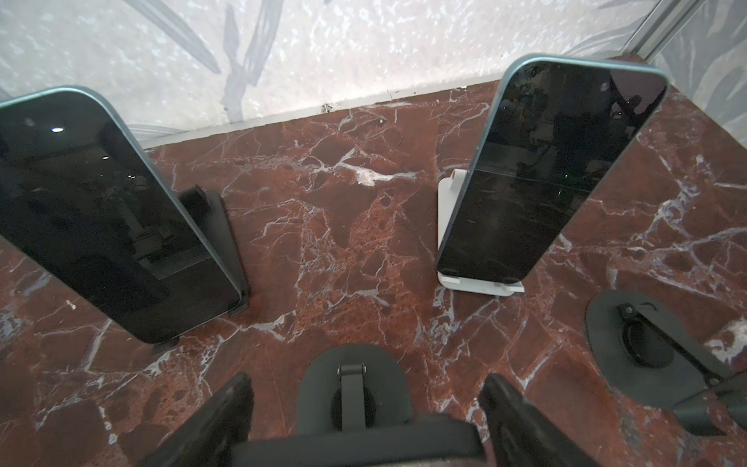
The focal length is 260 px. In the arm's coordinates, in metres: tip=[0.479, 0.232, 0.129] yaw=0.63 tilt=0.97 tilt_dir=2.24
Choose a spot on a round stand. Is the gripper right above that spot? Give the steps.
Round stand: at (385, 381)
Spot straight below the gripper: (369, 387)
Error right in the picture ≈ 0.012 m
Error up in the picture ≈ 0.003 m
Picture right, in the arm's axes = (cos(yaw), sin(yaw)) = (cos(0.63), sin(0.63)) = (0.808, 0.589)
Picture up, in the arm's axes = (-sin(yaw), cos(yaw)) = (-0.589, 0.808)
Move = error right × picture right + error up × picture up = 0.012 × (0.808, 0.589) + 0.003 × (-0.589, 0.808) = (0.008, 0.009) m
Goal = tip + move = (0.479, 0.232) + (0.008, 0.009) = (0.487, 0.241) m
Distance to move = √(0.008² + 0.009²) = 0.012 m
Lined up (within 0.02 m)? 0.012 < 0.02, so yes
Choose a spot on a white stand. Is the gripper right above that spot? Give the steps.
White stand: at (449, 185)
Spot straight below the gripper: (369, 387)
Error right in the picture ≈ 0.084 m
Error up in the picture ≈ 0.166 m
Picture right, in the arm's axes = (cos(yaw), sin(yaw)) = (cos(0.63), sin(0.63)) = (0.808, 0.589)
Picture up, in the arm's axes = (-sin(yaw), cos(yaw)) = (-0.589, 0.808)
Move = error right × picture right + error up × picture up = 0.084 × (0.808, 0.589) + 0.166 × (-0.589, 0.808) = (-0.030, 0.184) m
Goal = tip + move = (0.479, 0.232) + (-0.030, 0.184) = (0.449, 0.416) m
Distance to move = √((-0.030)² + 0.184²) = 0.186 m
Lined up (within 0.02 m)? 0.186 ≥ 0.02, so no
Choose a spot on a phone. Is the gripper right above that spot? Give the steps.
Phone: at (572, 109)
Spot straight below the gripper: (369, 387)
Error right in the picture ≈ 0.102 m
Error up in the picture ≈ 0.108 m
Picture right, in the arm's axes = (cos(yaw), sin(yaw)) = (cos(0.63), sin(0.63)) = (0.808, 0.589)
Picture up, in the arm's axes = (-sin(yaw), cos(yaw)) = (-0.589, 0.808)
Move = error right × picture right + error up × picture up = 0.102 × (0.808, 0.589) + 0.108 × (-0.589, 0.808) = (0.019, 0.147) m
Goal = tip + move = (0.479, 0.232) + (0.019, 0.147) = (0.498, 0.379) m
Distance to move = √(0.019² + 0.147²) = 0.148 m
Lined up (within 0.02 m)? 0.148 ≥ 0.02, so no
